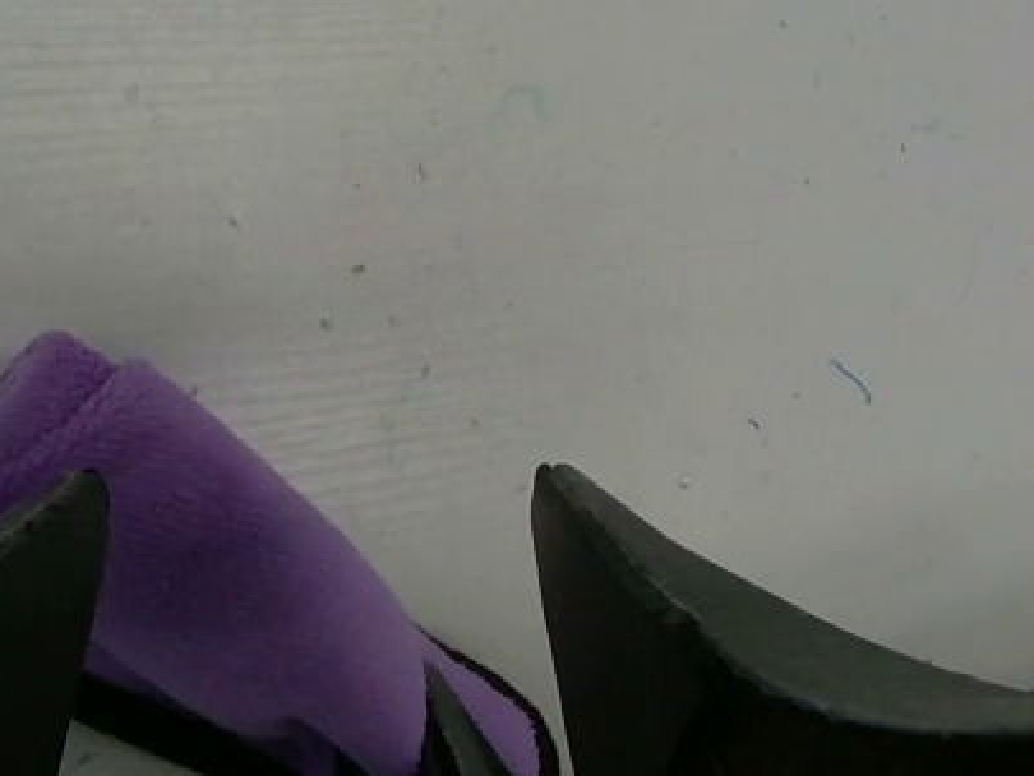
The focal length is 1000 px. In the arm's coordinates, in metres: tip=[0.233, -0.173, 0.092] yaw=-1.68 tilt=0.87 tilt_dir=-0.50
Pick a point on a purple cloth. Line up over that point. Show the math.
Purple cloth: at (243, 613)
Spot straight below the gripper: (247, 439)
Offset right in the image ~ -0.002 m
Offset up in the image ~ -0.031 m
Image right, in the arm's axes = (cos(yaw), sin(yaw)) = (cos(-1.68), sin(-1.68)) = (-0.109, -0.994)
Image up, in the arm's axes = (-sin(yaw), cos(yaw)) = (0.994, -0.109)
Move = offset right * image right + offset up * image up = -0.002 * (-0.109, -0.994) + (-0.031) * (0.994, -0.109) = (-0.031, 0.005) m
Target = tip + move = (0.233, -0.173) + (-0.031, 0.005) = (0.202, -0.168) m
Distance to move = sqrt((-0.031)**2 + 0.005**2) = 0.031 m
Lined up to begin with (within 0.02 m)? 0.031 >= 0.02, so no
